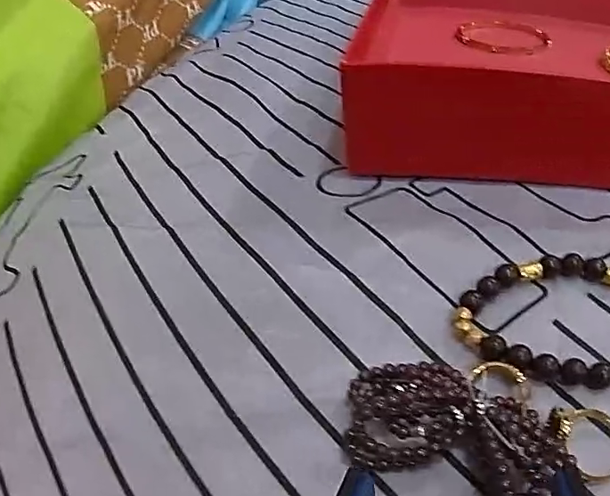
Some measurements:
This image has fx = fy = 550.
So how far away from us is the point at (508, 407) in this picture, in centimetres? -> The point at (508, 407) lies at roughly 12.9 cm from the camera.
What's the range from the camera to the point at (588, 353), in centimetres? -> From where the picture was taken, the point at (588, 353) is about 14.3 cm away.
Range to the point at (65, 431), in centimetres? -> The z-distance from the camera to the point at (65, 431) is 15.1 cm.
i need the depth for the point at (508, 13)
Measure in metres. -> From the lens, the point at (508, 13) is about 0.366 m away.
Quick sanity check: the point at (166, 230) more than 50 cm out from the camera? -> no
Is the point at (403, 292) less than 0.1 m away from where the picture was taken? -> no
